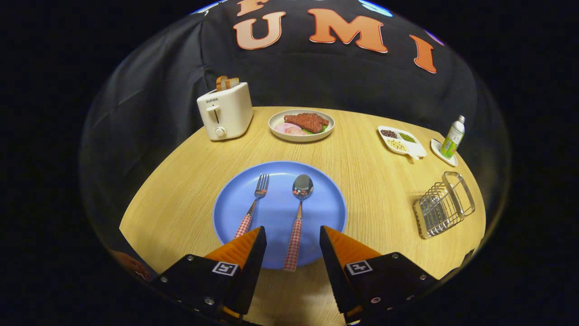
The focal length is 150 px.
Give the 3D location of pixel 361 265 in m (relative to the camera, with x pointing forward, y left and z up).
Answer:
(0.064, -0.041, -0.067)

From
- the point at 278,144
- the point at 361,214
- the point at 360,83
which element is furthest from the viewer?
the point at 360,83

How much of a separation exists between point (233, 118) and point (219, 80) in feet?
0.522

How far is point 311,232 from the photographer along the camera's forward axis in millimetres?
201

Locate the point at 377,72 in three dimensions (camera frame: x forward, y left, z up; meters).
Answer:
(0.433, -0.372, 0.488)

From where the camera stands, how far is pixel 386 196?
246mm

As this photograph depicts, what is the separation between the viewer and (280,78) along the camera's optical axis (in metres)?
0.583

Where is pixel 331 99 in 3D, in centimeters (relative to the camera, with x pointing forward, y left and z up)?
(61.1, -17.8, 37.3)

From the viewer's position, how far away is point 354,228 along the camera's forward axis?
0.207 metres

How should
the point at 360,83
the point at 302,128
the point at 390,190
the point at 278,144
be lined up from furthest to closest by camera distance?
the point at 360,83 → the point at 302,128 → the point at 278,144 → the point at 390,190

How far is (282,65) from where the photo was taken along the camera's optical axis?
530mm

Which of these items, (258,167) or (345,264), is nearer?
(345,264)

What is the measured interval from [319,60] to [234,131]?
51.5cm

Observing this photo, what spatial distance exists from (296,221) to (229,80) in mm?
440

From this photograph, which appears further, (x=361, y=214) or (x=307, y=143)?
(x=307, y=143)

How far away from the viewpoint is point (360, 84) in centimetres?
51.1

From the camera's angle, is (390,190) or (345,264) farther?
(390,190)

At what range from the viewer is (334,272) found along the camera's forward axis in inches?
3.12

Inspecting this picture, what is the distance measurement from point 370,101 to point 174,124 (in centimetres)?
105.0

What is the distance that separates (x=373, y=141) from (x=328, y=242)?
38.7 cm

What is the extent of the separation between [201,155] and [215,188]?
0.162m

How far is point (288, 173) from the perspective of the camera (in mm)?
288

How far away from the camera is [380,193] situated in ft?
0.834
